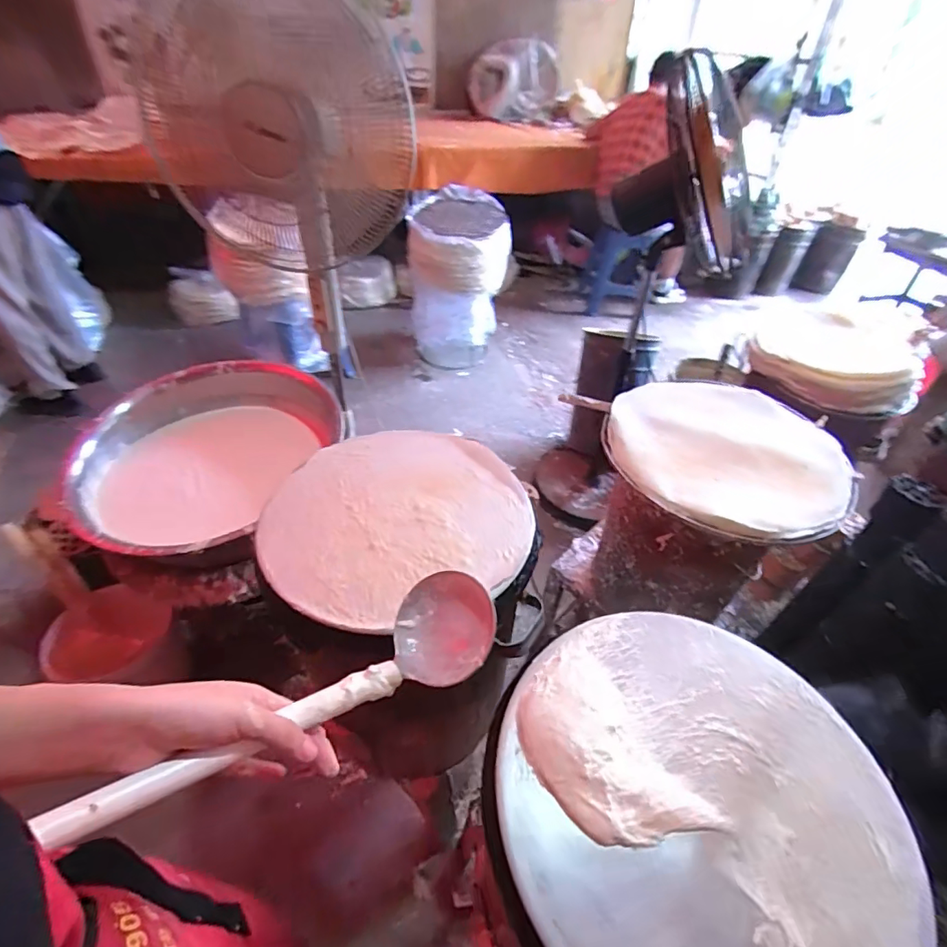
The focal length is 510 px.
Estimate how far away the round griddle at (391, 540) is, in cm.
72.3
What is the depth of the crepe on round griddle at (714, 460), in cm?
86.5
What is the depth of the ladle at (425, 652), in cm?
37.3
